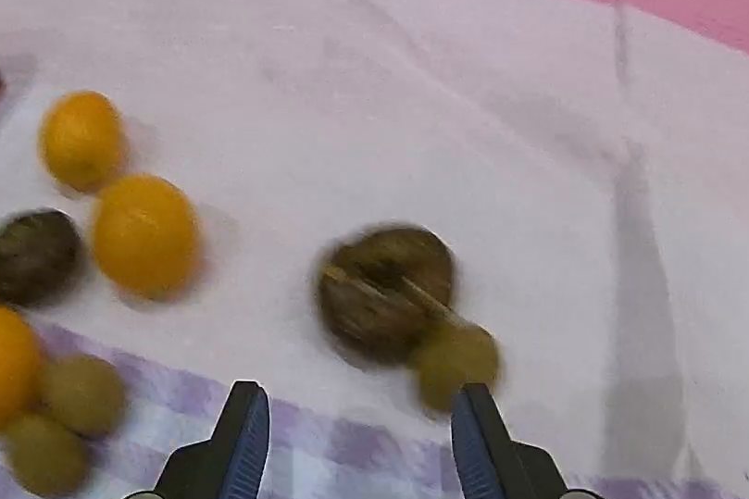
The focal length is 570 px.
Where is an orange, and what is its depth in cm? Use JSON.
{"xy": [143, 240], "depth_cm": 16.3}
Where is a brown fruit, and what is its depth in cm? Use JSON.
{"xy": [45, 457], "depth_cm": 13.6}
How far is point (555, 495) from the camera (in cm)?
8.1
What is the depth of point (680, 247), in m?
0.18
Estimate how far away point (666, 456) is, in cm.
14.2
